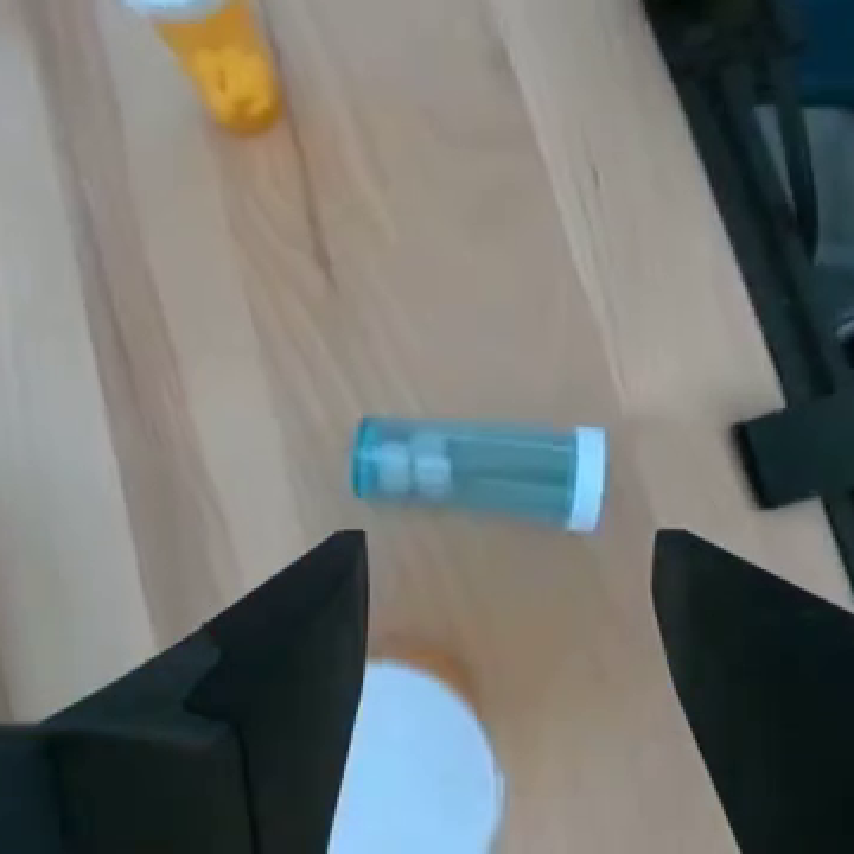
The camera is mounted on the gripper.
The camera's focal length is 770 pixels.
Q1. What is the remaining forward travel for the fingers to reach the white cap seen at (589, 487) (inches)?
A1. 2.9 inches

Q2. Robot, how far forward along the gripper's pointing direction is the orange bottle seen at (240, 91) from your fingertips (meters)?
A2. 0.135 meters

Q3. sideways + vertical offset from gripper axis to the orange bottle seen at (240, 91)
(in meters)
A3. left by 0.067 meters / up by 0.072 meters

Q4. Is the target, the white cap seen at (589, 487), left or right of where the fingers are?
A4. right

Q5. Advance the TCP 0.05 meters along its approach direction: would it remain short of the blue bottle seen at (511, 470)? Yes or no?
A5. yes

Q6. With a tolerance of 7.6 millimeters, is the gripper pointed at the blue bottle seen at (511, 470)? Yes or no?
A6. no

